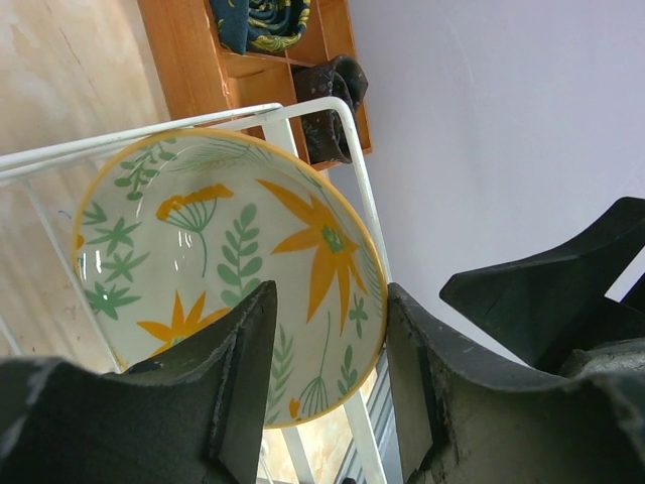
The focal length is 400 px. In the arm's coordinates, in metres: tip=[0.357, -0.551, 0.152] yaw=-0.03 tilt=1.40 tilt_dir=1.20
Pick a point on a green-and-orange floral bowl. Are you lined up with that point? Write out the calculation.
Green-and-orange floral bowl: at (200, 214)
Spot straight below the gripper: (193, 306)
Gap right in the picture ≈ -0.015 m
Gap up in the picture ≈ 0.038 m
Picture right, in the arm's axes = (cos(yaw), sin(yaw)) = (cos(-0.03), sin(-0.03)) = (1.000, -0.030)
Picture up, in the arm's axes = (-sin(yaw), cos(yaw)) = (0.030, 1.000)
Move = gap right × picture right + gap up × picture up = -0.015 × (1.000, -0.030) + 0.038 × (0.030, 1.000) = (-0.014, 0.038) m
New position = tip + move = (0.357, -0.551) + (-0.014, 0.038) = (0.343, -0.513) m
Distance to move = √((-0.014)² + 0.038²) = 0.040 m
Lined up (within 0.02 m)? 0.040 ≥ 0.02, so no
